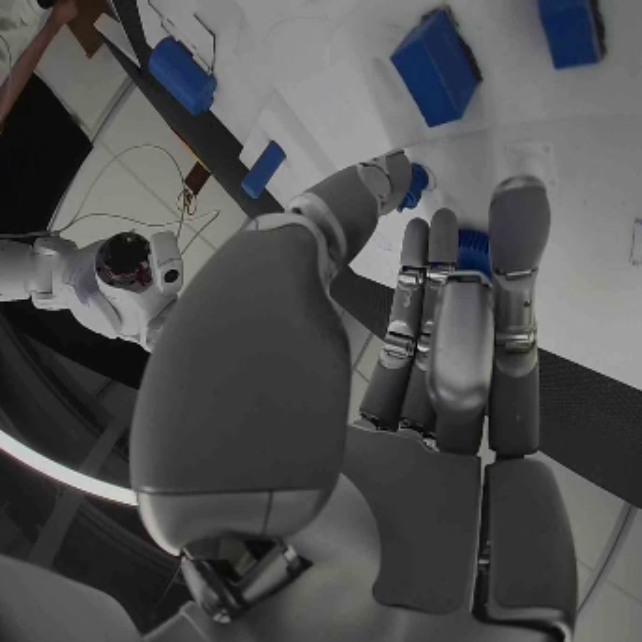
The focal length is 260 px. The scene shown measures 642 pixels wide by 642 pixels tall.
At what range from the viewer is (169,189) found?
1.265 m

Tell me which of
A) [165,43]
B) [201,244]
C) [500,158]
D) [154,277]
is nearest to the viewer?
[500,158]

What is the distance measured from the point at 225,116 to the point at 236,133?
2.1cm

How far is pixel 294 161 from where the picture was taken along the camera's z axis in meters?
0.171

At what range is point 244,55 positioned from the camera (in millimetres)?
120

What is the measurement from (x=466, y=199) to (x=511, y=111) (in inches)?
2.28

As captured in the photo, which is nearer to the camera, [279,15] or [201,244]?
[279,15]

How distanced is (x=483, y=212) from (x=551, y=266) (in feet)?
0.137

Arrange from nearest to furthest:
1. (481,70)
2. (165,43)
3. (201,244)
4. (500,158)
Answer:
(481,70) → (500,158) → (165,43) → (201,244)

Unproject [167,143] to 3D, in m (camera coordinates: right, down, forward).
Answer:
(-0.911, -0.780, 1.156)

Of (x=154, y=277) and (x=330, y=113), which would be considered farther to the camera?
(x=154, y=277)

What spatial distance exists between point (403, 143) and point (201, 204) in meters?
1.615

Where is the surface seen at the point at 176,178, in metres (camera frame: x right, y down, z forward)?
(-0.867, -0.637, 1.256)

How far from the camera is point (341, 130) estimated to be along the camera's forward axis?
0.404 ft

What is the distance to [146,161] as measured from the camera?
3.731ft

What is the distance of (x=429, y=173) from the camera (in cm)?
10.9

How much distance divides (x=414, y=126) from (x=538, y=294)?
108 mm

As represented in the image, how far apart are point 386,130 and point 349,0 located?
0.049 meters

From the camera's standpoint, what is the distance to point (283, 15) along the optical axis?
0.079m

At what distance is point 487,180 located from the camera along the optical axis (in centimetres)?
8.5

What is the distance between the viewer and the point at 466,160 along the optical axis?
8.6cm

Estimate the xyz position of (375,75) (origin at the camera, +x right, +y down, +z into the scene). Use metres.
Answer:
(0.019, -0.074, 0.075)
